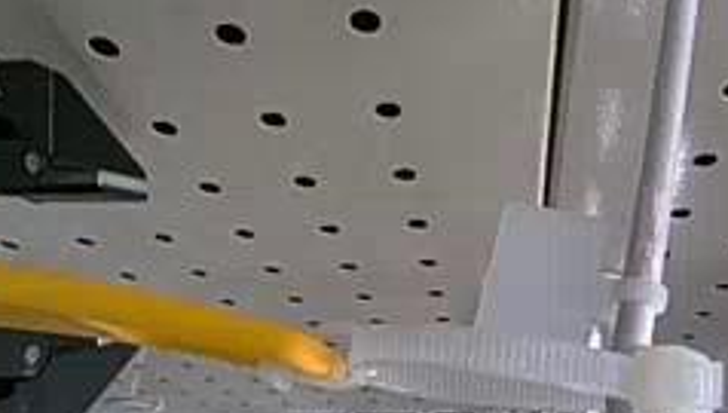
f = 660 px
hey which is further back, the bent yellow handle seen at (71, 304) or the point at (408, 200)
A. the point at (408, 200)
B. the bent yellow handle seen at (71, 304)
A
How much distance separates the camera from the point at (130, 41)?
A. 0.15 m
B. 0.04 m
C. 0.08 m
A
Tell me the distance from the camera to the point at (445, 163).
A. 0.18 m
B. 0.29 m
A
Where along the depth axis is the point at (726, 249), counting from the camera?
A. 0.21 m
B. 0.14 m
C. 0.33 m
D. 0.09 m
A
How far away from the viewer does the point at (564, 32) sit?
A. 0.14 m
B. 0.07 m
C. 0.02 m
D. 0.04 m
A
I'd like to know the distance between the bent yellow handle seen at (71, 304) and the point at (130, 41).
A. 0.05 m
B. 0.08 m
C. 0.15 m
B
Identify whichever of the point at (50, 29) and the point at (448, 307) lies farther from the camera.
A. the point at (448, 307)
B. the point at (50, 29)
A
Work out how far the point at (445, 163) is from the point at (726, 249).
A. 0.11 m
B. 0.47 m
C. 0.23 m
A
